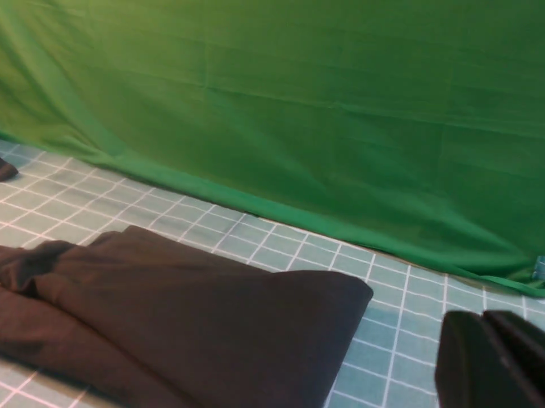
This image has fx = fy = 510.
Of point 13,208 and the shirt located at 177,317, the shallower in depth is the shirt located at 177,317.
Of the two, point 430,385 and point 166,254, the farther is point 166,254.
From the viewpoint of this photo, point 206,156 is 759 mm away.
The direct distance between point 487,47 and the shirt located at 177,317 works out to 432 mm.
